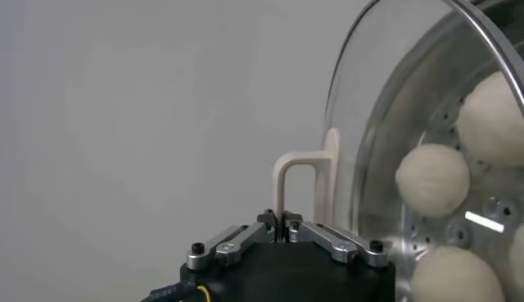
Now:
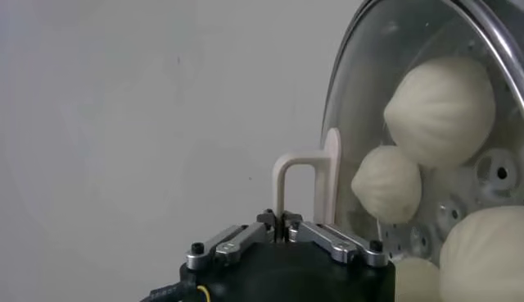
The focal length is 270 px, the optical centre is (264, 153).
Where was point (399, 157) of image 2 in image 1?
[456, 159]
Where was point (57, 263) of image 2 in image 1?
[59, 217]
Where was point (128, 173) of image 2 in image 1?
[151, 139]
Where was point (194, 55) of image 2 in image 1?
[242, 35]
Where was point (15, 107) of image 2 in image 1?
[51, 51]
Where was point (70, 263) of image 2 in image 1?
[73, 219]
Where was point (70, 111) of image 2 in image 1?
[105, 65]
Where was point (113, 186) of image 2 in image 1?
[133, 149]
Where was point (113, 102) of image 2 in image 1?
[151, 66]
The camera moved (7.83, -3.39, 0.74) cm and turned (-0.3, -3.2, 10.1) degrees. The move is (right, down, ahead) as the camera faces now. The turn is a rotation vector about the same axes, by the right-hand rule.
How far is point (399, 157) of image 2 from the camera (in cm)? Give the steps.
In image 1: (456, 159)
Lens distortion: small
Without the rotation = (456, 159) rotated by (0.3, 3.2, -10.1) degrees = (477, 121)
Shift in x = 477 - 399 = 78 px
Pixels from centre = 477 - 264 = 213 px
Depth = (focal length * move right - pixels from centre * move ahead) / shift = (270 * 7.83 - 213 * 0.74) / 78 = (2114.1 - 157.62) / 78 = 1956.48 / 78 = 25.1 cm
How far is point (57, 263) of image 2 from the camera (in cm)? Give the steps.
In image 1: (59, 217)
Lens distortion: small
Without the rotation = (59, 217) rotated by (0.3, 3.2, -10.1) degrees = (96, 245)
Shift in x = 96 - 57 = 39 px
Pixels from centre = 96 - 264 = -168 px
Depth = (focal length * move right - pixels from centre * move ahead) / shift = (270 * 7.83 - (-168) * 0.74) / 39 = (2114.1 - (-124.32)) / 39 = 2238.42 / 39 = 57.4 cm
